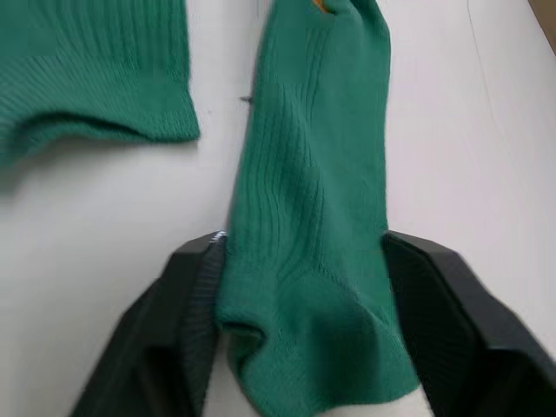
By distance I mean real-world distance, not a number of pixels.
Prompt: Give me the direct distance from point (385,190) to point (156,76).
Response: 112 millimeters.

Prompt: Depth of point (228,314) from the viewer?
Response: 83 millimeters.

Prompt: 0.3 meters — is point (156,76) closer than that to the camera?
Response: Yes.

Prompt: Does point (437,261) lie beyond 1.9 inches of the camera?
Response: Yes.

